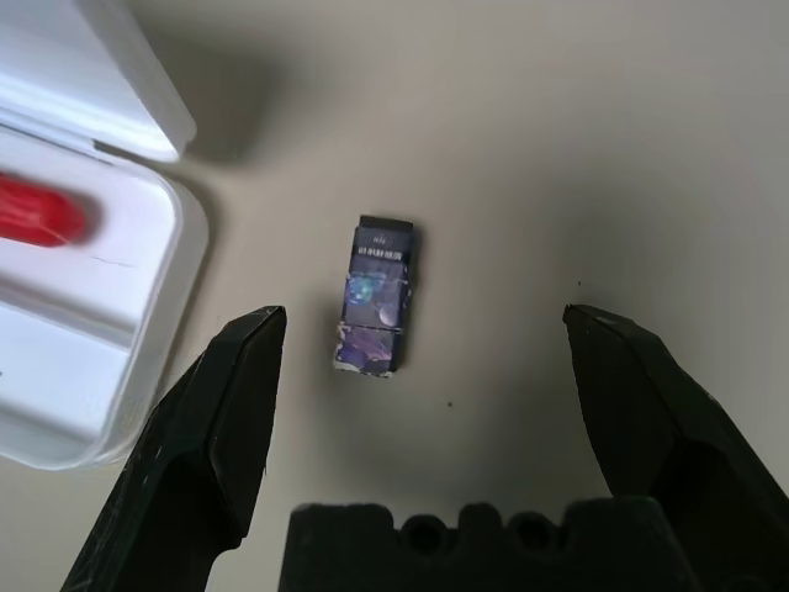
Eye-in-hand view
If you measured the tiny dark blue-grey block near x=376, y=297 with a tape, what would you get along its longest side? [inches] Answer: 1.7 in.
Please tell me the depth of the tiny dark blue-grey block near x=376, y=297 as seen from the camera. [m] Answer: 0.131 m.
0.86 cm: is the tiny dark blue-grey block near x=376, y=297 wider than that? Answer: Yes.
